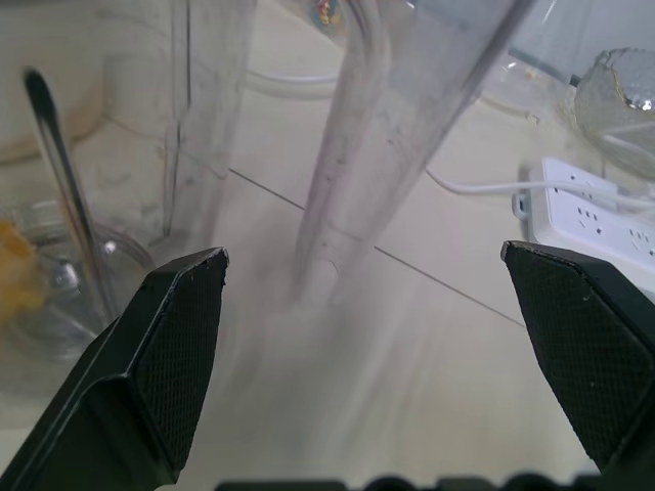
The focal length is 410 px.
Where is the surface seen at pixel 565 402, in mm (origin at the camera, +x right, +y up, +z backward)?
(47, -30, -77)

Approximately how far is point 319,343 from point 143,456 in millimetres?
131

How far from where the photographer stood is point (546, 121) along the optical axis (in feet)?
1.299

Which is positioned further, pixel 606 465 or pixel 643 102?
pixel 643 102

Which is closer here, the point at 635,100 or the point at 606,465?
the point at 606,465

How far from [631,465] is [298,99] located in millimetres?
269

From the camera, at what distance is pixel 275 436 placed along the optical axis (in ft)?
0.527

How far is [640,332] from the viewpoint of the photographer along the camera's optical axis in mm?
60

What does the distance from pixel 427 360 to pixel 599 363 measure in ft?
0.454

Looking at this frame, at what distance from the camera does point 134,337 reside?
0.063 metres

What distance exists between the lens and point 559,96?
1.287ft

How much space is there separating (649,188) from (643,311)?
37.7 centimetres

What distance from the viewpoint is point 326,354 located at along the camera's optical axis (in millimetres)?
189

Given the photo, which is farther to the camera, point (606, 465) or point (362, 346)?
point (362, 346)

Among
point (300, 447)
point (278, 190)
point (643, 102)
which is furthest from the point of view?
point (643, 102)

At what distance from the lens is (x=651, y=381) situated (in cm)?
5.8

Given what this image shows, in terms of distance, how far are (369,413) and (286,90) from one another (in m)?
0.221

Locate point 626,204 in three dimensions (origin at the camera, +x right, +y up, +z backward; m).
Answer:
(0.228, 0.032, -0.297)

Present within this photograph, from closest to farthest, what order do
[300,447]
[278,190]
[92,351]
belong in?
1. [92,351]
2. [300,447]
3. [278,190]

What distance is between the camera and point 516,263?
0.098 m

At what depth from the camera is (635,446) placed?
61mm

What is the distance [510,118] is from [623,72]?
126 millimetres

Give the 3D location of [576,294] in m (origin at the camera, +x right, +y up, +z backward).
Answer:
(0.047, -0.009, -0.074)
